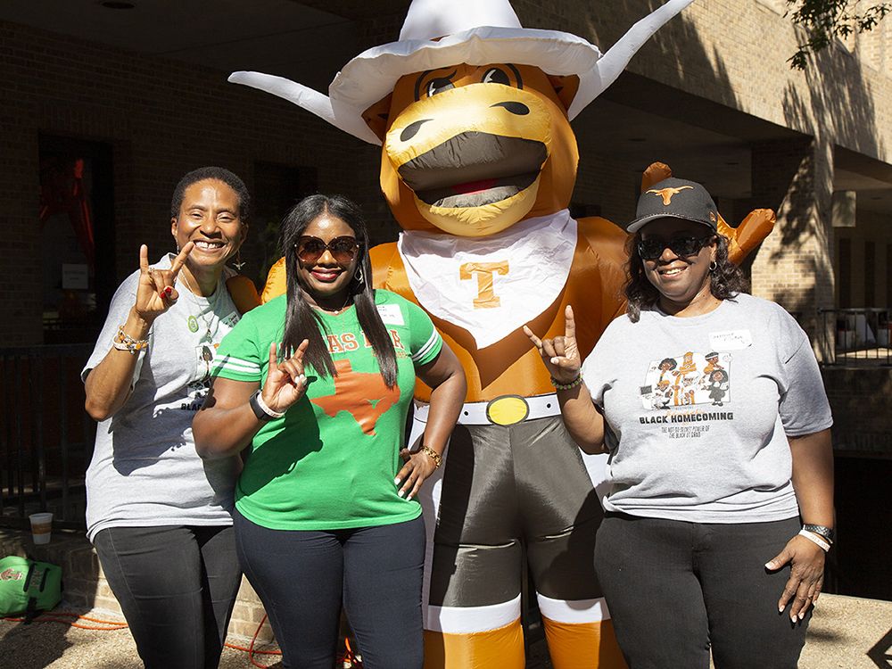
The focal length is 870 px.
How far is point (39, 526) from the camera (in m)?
4.977
